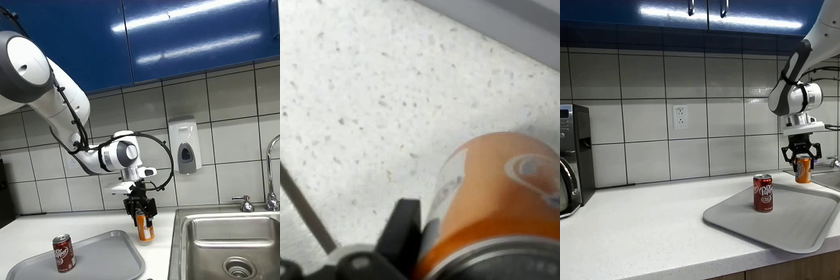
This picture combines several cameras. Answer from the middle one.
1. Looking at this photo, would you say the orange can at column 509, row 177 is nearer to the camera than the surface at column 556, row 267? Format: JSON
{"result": false}
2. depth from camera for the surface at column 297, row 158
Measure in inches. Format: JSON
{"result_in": 9.7}
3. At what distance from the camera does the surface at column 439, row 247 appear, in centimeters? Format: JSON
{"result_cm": 13.1}
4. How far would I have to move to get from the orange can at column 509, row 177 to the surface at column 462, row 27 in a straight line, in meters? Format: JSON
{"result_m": 0.091}
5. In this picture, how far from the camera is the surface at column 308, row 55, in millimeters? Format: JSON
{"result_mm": 233}
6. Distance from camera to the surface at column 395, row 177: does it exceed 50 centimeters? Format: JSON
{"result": false}
